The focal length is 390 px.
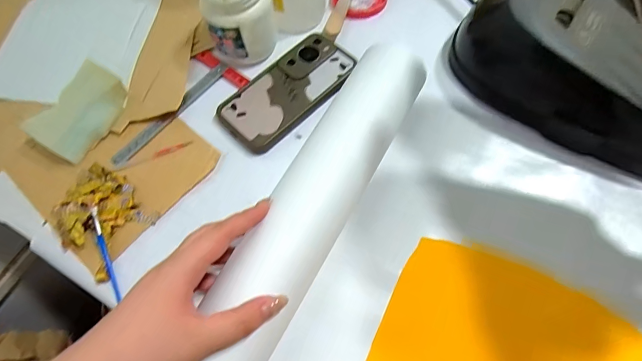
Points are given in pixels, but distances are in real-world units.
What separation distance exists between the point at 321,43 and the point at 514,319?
13.82 inches

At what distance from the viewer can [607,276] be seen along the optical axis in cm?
33.9

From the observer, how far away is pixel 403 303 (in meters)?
0.341

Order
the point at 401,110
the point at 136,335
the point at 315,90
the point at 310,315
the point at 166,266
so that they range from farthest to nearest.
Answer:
the point at 315,90
the point at 401,110
the point at 310,315
the point at 166,266
the point at 136,335

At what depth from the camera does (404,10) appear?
48.7 centimetres

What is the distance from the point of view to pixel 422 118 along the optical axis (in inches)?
16.16

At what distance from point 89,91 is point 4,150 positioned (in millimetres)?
372

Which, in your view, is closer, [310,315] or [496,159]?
[310,315]

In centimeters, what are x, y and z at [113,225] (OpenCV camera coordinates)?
(-20.6, 4.5, 38.4)

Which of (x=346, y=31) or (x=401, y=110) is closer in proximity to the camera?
(x=401, y=110)

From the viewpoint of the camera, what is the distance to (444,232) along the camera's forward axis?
37.4 centimetres

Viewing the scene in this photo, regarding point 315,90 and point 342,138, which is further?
point 315,90

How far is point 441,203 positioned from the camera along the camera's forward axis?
38.2cm

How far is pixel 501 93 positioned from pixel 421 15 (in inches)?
5.84

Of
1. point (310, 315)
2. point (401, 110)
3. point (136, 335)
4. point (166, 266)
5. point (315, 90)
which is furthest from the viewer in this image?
point (315, 90)

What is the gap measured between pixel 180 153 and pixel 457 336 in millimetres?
324

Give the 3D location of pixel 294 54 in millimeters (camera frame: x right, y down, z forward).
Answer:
(-31, -149, 454)

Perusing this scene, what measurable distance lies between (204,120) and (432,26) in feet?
0.973

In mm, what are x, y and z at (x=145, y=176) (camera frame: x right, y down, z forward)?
(-185, -4, 406)

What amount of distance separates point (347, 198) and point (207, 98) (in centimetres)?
21.9

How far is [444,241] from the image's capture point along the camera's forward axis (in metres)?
0.363

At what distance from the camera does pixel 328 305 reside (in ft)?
1.117

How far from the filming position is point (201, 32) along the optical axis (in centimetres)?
49.5
